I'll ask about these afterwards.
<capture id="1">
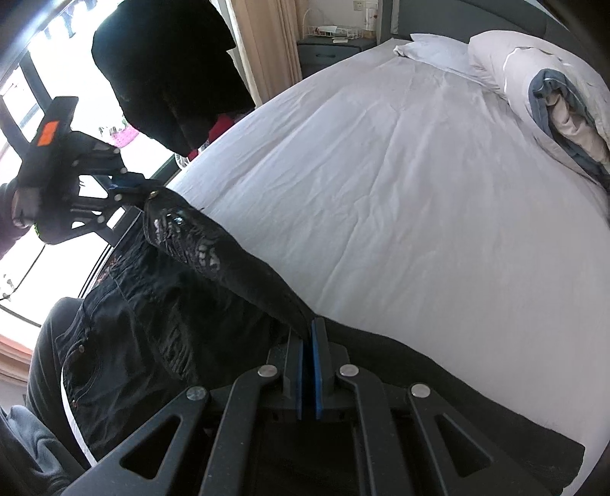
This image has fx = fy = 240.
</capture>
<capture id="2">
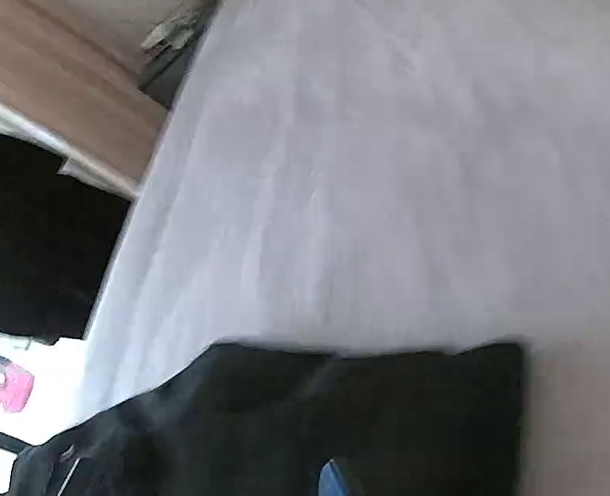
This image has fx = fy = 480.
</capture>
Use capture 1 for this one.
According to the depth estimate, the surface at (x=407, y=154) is 0.271 m from the camera.
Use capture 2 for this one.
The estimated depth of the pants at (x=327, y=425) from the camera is 0.221 m.
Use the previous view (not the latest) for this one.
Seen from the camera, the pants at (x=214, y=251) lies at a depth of 0.130 m.
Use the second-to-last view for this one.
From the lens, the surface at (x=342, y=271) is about 0.214 m away.
